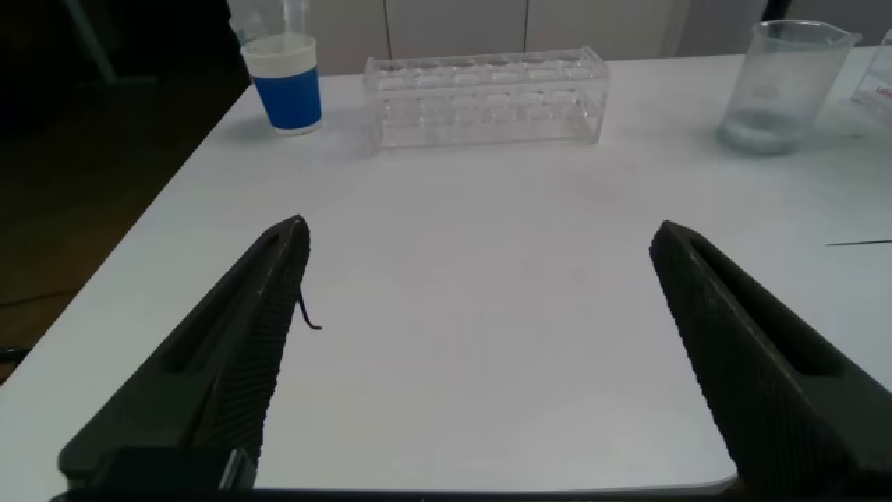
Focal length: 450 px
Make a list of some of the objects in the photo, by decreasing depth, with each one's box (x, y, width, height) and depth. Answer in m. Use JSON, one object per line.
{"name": "blue and white cup", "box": [241, 33, 81, 101], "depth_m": 0.459}
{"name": "clear plastic box", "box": [364, 47, 245, 104], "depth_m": 0.453}
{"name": "clear plastic beaker", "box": [719, 20, 141, 135], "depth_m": 0.380}

